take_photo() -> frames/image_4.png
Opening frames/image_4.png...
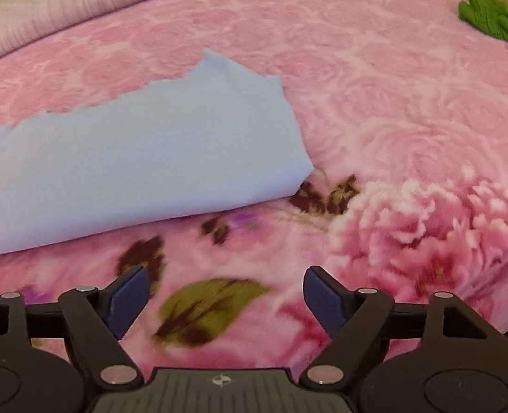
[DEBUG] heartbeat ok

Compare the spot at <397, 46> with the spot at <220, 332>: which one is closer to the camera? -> The spot at <220, 332>.
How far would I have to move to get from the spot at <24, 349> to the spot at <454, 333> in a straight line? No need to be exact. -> 10 cm.
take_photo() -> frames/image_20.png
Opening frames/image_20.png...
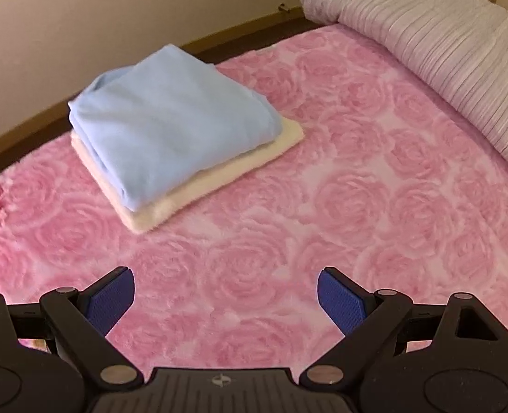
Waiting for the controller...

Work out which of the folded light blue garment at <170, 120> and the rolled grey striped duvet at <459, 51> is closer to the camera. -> The folded light blue garment.
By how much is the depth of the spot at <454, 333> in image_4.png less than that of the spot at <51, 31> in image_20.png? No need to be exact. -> 92 cm.
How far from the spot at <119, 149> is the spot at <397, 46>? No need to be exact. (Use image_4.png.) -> 40 cm.
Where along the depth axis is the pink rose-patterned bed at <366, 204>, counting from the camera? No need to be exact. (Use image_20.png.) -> 53 cm.
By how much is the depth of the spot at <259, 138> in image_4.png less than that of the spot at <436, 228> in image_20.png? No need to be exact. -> 21 cm.
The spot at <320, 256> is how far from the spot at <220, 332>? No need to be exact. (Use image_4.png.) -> 9 cm.
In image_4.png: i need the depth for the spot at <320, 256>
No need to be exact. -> 24 cm.
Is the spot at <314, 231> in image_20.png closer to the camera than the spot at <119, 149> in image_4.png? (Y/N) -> N.
